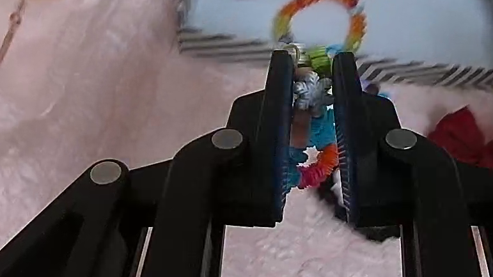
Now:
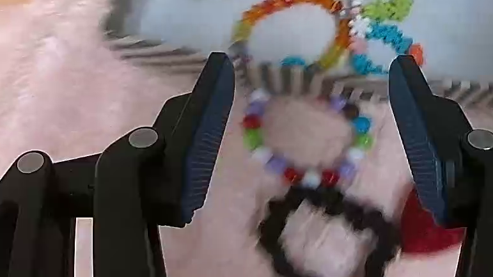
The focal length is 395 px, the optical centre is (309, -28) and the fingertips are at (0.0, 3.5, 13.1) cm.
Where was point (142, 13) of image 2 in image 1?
[193, 9]
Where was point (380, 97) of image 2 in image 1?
[396, 79]
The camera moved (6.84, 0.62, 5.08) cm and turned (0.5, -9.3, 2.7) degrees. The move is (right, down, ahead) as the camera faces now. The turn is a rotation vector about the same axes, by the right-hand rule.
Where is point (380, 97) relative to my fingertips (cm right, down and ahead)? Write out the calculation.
Match in image 1: (396, 79)
Lens distortion: small
Corrected for the turn = (396, 79) rotated by (-0.5, 9.3, -2.7) degrees = (472, 82)
Disparity in x = 472 - 380 = 92 px
Pixels from centre = 472 - 309 = 163 px
Depth = (focal length * move right - pixels from centre * move ahead) / disparity = (395 * 6.84 - 163 * 5.08) / 92 = (2701.8 - 828.04) / 92 = 1873.76 / 92 = 20.4 cm
Right of the camera ≈ 3.8 cm
Down from the camera ≈ 6.7 cm
Offset = (right, down, depth) - fingertips = (3.8, 6.7, 20.4) - (0.0, 3.5, 13.1) = (3.8, 3.2, 7.3) cm
Between the fingers? no
